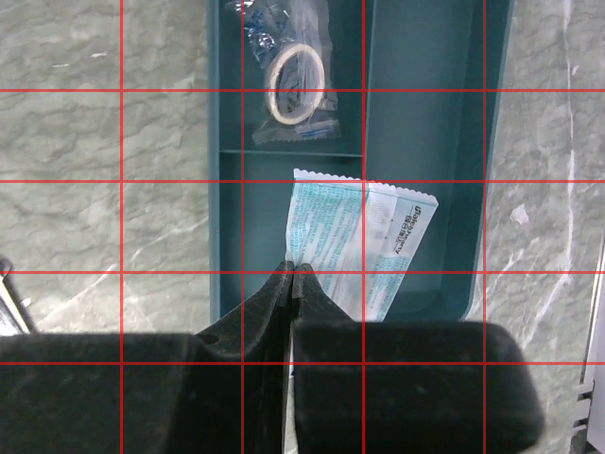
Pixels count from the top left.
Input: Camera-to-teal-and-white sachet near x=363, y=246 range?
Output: approx. 15.0 cm
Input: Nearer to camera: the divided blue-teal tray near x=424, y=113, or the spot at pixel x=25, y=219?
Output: the spot at pixel x=25, y=219
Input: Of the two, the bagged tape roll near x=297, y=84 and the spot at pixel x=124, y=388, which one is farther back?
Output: the bagged tape roll near x=297, y=84
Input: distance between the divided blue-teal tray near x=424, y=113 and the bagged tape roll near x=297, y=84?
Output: approx. 8.6 cm
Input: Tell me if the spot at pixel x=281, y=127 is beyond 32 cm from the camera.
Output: no
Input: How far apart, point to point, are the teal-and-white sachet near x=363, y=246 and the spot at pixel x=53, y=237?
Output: approx. 15.4 cm
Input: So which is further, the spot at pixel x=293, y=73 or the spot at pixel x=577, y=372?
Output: the spot at pixel x=577, y=372
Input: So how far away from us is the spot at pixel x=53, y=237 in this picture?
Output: approx. 18.4 cm
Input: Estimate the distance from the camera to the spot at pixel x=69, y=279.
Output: approx. 19.0 cm
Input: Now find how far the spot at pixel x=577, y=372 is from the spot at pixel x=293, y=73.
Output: approx. 33.7 cm
